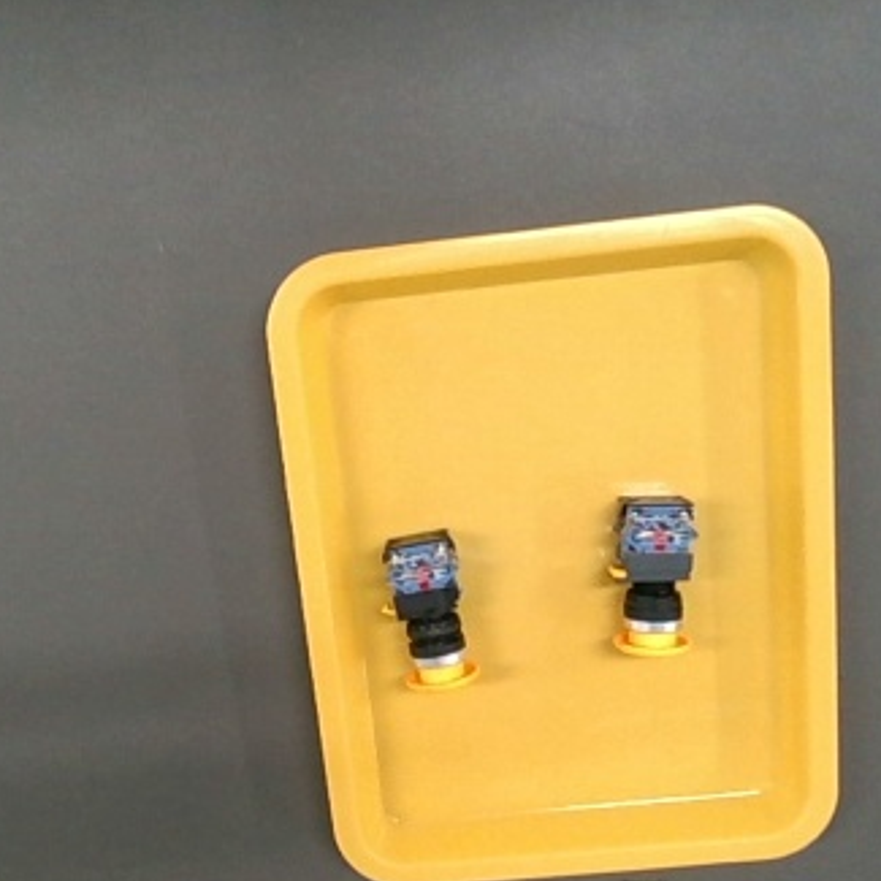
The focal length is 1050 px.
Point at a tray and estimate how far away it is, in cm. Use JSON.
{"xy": [489, 386], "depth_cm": 52.7}
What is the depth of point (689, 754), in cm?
56.7
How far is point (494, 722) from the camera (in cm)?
57.0
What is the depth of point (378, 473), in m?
0.54
